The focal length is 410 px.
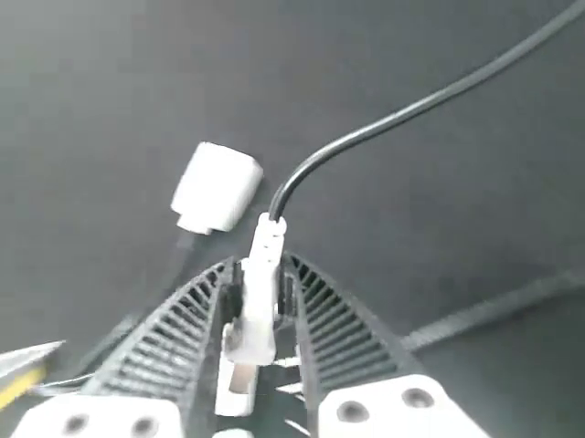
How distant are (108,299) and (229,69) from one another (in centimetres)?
18.8

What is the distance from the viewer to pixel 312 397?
0.08 meters

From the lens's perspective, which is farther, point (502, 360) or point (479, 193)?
point (479, 193)

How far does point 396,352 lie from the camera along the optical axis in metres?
0.09

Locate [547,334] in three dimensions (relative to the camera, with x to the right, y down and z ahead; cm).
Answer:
(12.0, 5.6, 19.2)

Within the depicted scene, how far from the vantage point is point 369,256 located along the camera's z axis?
231mm

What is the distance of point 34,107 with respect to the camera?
0.38 metres

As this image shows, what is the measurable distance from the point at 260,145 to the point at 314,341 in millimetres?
204

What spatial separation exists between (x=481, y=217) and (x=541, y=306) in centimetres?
5.1

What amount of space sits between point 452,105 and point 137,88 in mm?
244

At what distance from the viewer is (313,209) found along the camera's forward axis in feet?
0.83

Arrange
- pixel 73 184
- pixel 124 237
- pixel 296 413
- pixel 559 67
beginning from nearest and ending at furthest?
pixel 296 413
pixel 559 67
pixel 124 237
pixel 73 184

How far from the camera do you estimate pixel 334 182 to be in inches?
10.06

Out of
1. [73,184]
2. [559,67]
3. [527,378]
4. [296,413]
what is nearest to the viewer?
[527,378]

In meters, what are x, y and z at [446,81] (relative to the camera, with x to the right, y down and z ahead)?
(0.098, -0.081, 0.256)

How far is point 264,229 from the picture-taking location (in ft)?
0.44

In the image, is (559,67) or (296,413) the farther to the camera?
(559,67)

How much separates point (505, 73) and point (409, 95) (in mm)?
55

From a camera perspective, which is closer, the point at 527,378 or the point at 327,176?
the point at 527,378

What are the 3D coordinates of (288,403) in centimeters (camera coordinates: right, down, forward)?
(0.1, 9.9, 21.5)

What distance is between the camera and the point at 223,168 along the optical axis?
0.852ft

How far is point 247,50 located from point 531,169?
0.703 ft

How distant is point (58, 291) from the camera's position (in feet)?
0.95
